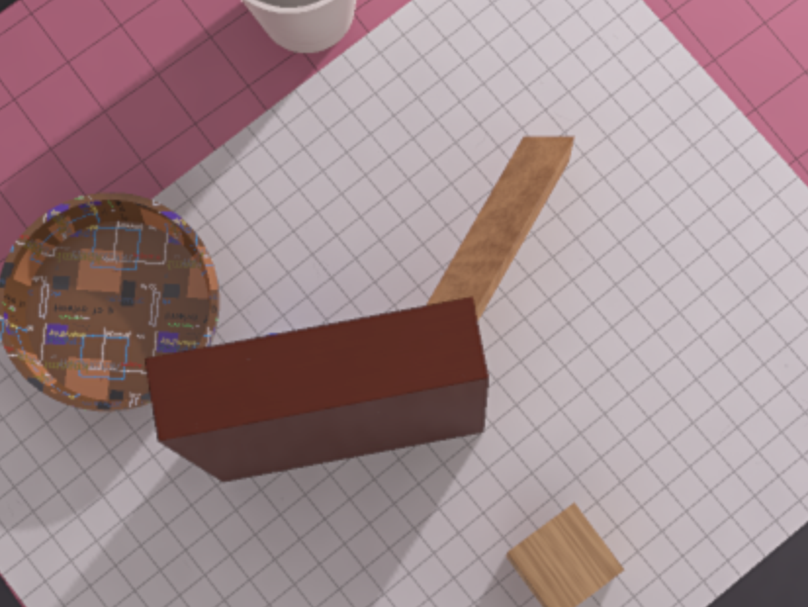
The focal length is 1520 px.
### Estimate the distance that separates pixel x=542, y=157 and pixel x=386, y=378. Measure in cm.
23.3 centimeters

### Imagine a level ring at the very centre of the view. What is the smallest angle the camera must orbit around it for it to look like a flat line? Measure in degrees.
77°

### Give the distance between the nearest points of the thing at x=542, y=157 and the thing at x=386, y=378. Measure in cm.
0.5 centimeters

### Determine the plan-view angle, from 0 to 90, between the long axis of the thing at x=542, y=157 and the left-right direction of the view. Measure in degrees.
60°

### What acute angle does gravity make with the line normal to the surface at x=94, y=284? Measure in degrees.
0°

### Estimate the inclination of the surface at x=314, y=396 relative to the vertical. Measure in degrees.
90°

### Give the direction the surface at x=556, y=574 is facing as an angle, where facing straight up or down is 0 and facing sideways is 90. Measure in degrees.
0°

